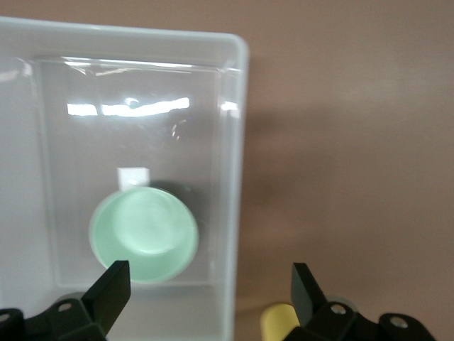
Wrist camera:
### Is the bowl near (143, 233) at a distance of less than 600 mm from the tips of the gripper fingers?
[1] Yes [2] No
[1]

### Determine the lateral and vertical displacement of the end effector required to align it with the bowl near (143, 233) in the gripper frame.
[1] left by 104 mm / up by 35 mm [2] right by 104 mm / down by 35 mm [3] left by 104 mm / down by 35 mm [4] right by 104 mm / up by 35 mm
[3]

